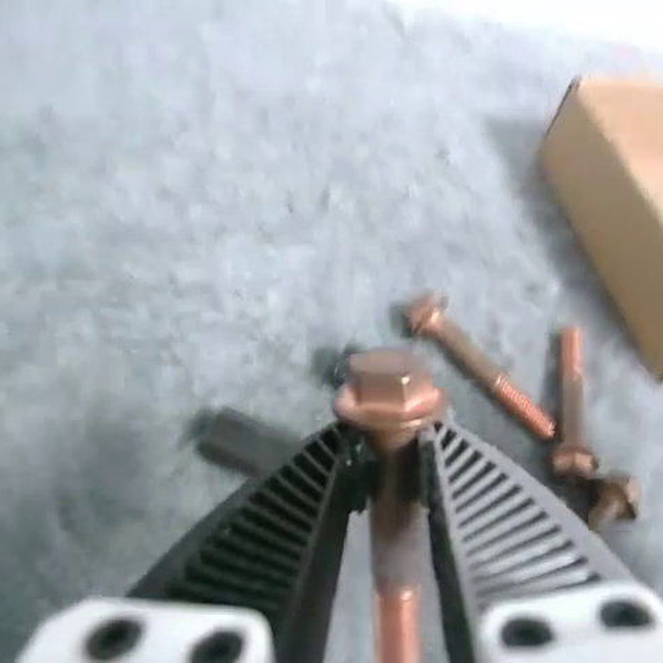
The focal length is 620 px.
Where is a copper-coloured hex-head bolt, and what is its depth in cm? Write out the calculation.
Position in the image: (619, 489)
Edges: (613, 474), (613, 520)
Size in pixels = 520 − 474 = 46 px
True size ≈ 1.6 cm
Distance = focal length × true size / size in pixels = 620 × 1.6 / 46 = 21.6 cm
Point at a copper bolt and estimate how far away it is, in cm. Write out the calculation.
Position in the image: (426, 314)
Edges: (415, 300), (535, 435)
Size in pixels = √((535 − 415)² + (435 − 300)²) = 181 px
True size ≈ 7.5 cm
Distance = focal length × true size / size in pixels = 620 × 7.5 / 181 = 25.7 cm
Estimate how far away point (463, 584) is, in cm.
8.2
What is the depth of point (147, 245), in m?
0.252
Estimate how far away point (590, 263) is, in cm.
31.3
